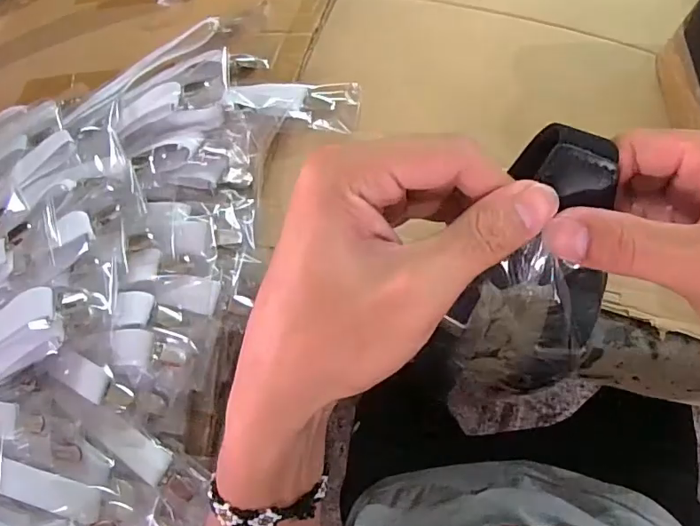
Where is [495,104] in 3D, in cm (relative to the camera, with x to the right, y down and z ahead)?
(11.1, -13.1, 42.2)

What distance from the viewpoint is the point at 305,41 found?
0.473 meters

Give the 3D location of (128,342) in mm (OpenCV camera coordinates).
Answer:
(-162, 49, 368)

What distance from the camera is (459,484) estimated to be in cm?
44.5

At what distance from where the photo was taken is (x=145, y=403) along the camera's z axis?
0.359 meters

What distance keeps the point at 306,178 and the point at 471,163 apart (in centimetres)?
5.8

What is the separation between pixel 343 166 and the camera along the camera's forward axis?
0.181m

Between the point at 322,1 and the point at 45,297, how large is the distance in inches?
13.75

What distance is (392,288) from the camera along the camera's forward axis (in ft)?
0.566

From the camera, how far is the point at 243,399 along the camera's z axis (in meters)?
0.196

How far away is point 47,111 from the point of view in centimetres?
47.6

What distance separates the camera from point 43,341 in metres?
0.346

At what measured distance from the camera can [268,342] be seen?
0.187 metres

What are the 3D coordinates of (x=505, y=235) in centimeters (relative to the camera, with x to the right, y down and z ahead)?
(5.3, -1.0, 18.5)
